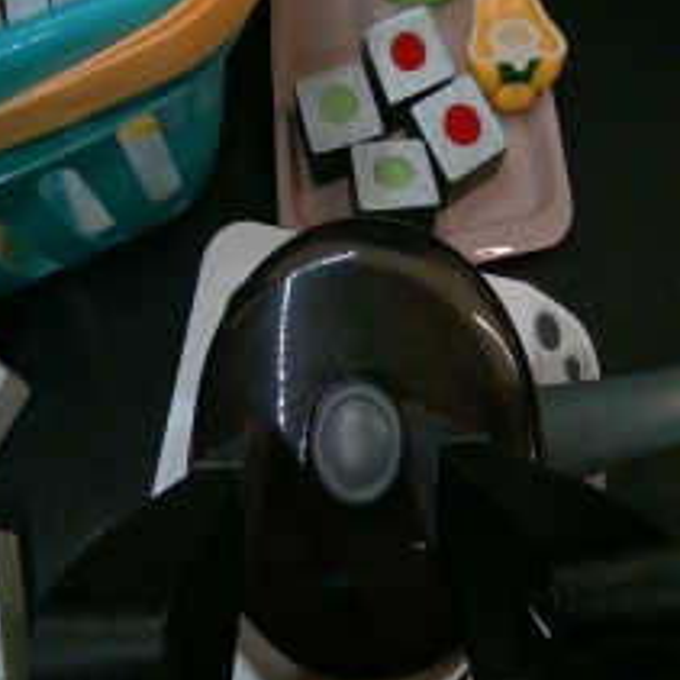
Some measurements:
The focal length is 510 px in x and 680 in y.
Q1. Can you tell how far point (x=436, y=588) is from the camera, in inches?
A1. Approx. 5.5in.

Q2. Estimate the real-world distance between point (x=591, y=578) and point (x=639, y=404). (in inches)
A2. Approx. 5.8in.

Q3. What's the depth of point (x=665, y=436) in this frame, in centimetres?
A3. Approx. 19.6cm.

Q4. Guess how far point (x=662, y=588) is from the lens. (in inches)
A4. Approx. 2.9in.

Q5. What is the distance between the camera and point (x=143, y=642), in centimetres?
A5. Approx. 6.7cm.

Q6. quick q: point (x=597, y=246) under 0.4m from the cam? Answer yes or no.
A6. Yes.

